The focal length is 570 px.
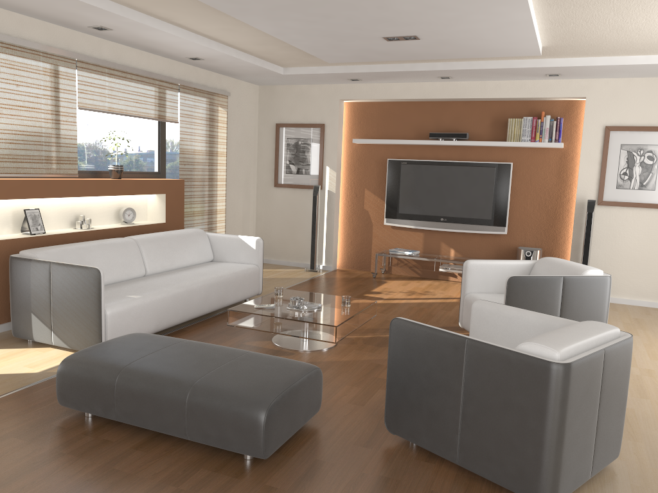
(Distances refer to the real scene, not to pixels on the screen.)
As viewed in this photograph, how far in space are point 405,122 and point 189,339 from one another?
14.3 feet

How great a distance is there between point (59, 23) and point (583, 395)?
4.82m

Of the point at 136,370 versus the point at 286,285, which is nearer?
the point at 136,370

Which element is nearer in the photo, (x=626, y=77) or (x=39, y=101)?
(x=39, y=101)

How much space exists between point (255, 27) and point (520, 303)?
3230 mm

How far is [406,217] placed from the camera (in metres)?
7.54

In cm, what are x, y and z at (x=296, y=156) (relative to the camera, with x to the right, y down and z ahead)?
(-45, -125, 789)

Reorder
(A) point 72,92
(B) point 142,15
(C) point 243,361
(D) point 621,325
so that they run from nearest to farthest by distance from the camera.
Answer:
(C) point 243,361 → (B) point 142,15 → (A) point 72,92 → (D) point 621,325

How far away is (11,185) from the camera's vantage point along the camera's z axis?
4494mm

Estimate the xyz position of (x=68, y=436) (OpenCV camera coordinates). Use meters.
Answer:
(-1.31, 0.96, 2.86)

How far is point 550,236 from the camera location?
22.8 ft

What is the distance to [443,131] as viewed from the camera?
7.33m

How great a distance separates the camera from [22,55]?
4.57 meters

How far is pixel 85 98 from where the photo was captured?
520cm

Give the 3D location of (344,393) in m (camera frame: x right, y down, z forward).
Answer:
(0.09, 0.92, 3.56)

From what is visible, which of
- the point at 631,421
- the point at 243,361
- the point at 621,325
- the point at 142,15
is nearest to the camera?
the point at 243,361

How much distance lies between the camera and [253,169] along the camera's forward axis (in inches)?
318

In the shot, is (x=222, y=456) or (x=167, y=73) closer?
(x=222, y=456)

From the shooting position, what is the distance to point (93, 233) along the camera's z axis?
5.32 meters

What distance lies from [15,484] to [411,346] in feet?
6.07

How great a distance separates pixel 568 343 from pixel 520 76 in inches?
188

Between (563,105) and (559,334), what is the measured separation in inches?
199

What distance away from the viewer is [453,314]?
5.67 metres
